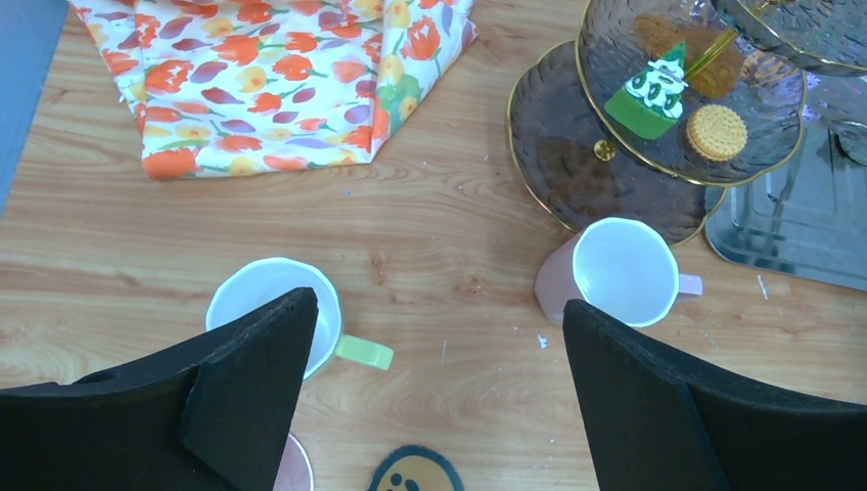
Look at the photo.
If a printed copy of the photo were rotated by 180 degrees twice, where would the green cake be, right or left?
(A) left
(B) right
(B)
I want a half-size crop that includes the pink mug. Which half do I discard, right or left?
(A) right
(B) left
(B)
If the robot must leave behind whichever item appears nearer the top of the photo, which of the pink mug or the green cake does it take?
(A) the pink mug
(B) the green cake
(A)
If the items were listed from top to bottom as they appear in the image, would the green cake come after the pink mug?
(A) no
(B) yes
(A)
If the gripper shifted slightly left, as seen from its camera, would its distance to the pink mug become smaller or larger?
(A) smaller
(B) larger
(B)
